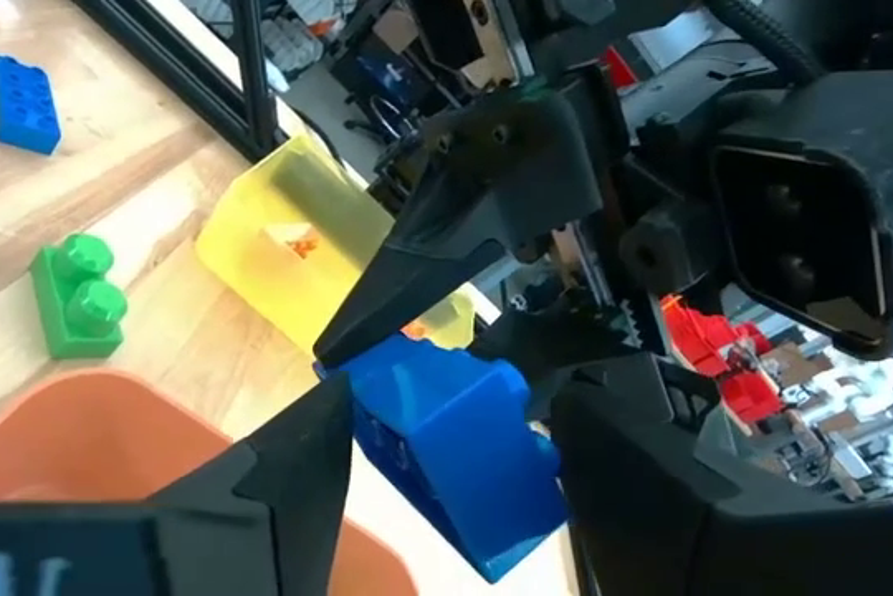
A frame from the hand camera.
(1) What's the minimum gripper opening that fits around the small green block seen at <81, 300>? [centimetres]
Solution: 4.3 centimetres
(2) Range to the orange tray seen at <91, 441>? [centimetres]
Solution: 23.1 centimetres
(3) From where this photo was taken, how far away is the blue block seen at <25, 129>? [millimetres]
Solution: 338 millimetres
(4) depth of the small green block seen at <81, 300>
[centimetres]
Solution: 27.6 centimetres
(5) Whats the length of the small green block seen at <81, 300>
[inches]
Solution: 2.6 inches
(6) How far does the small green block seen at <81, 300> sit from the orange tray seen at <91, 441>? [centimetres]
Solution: 8.1 centimetres
